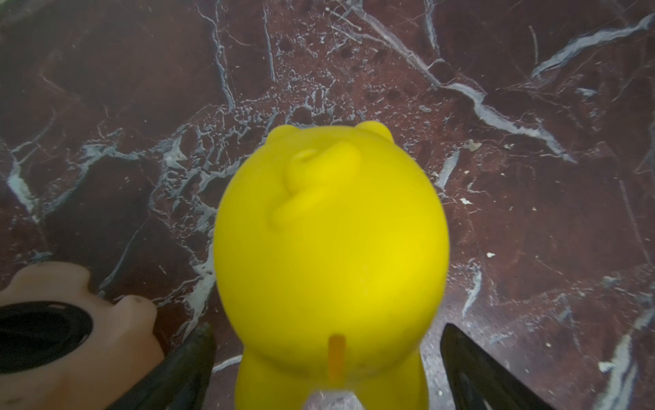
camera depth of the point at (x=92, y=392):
101 mm.
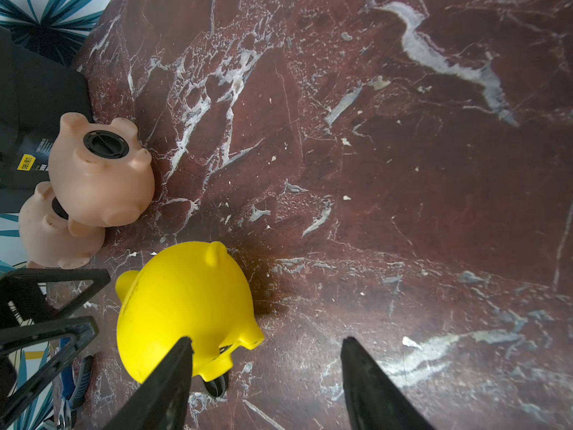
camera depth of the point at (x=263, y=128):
229 mm.
